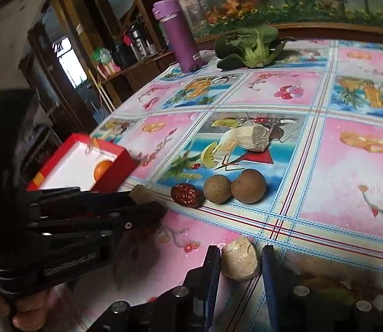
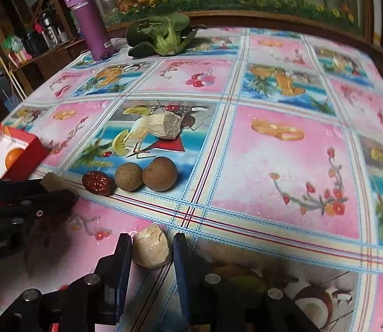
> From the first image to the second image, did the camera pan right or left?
Right
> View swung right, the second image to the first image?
No
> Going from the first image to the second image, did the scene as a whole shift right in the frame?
No
